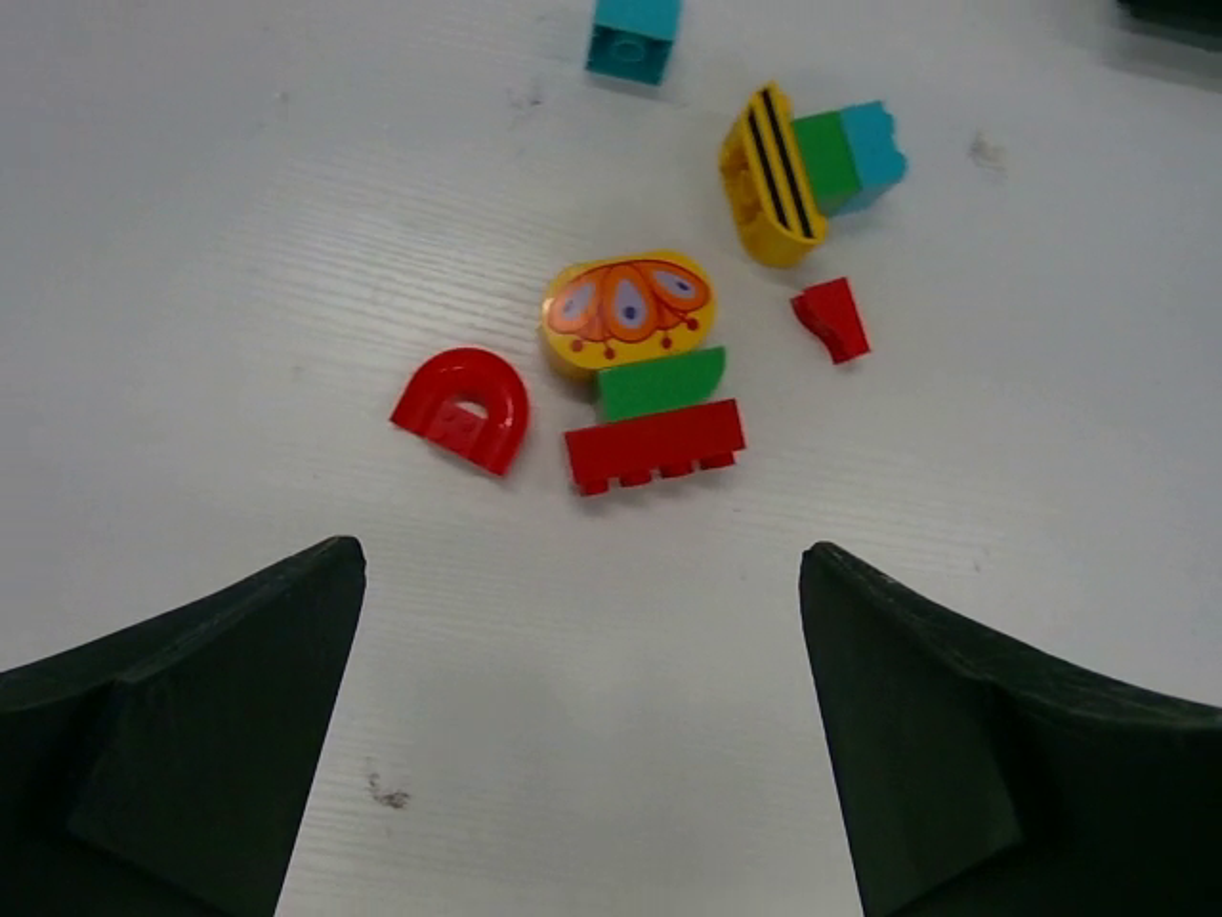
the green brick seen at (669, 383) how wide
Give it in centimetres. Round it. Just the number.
2
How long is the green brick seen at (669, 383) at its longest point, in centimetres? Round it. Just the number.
4
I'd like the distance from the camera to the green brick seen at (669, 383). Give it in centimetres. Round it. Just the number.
26
